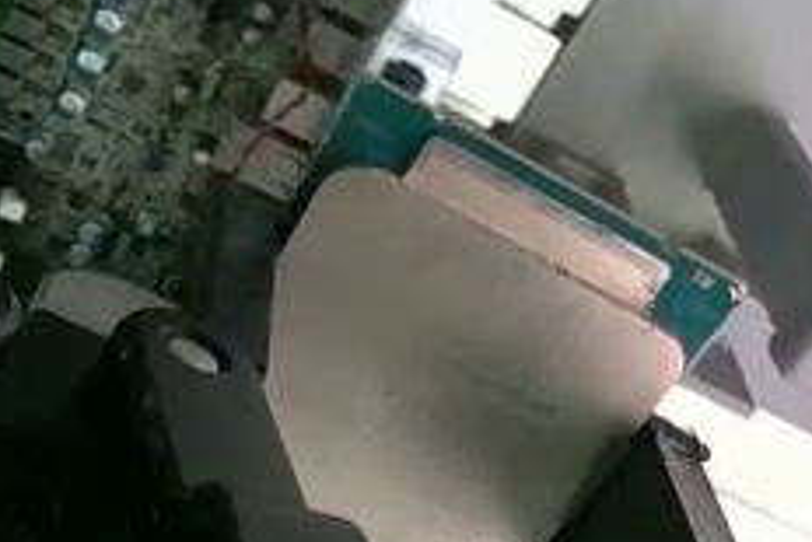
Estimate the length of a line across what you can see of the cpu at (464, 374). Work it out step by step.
Physical size ≈ 4.1 cm
Edge pixels: (278, 268), (610, 457)
Size in the image = √((610 - 278)² + (457 - 268)²) = 382 px
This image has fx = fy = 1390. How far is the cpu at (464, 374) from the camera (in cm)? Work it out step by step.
Distance from the camera = focal length × physical size / size in the image = 1390 × 4.1 / 382 = 14.9 cm
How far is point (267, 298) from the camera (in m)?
0.129
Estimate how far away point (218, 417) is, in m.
0.103
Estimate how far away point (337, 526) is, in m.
0.093
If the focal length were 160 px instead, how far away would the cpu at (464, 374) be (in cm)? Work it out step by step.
Distance from the camera = focal length × physical size / size in the image = 160 × 4.1 / 382 = 1.7 cm
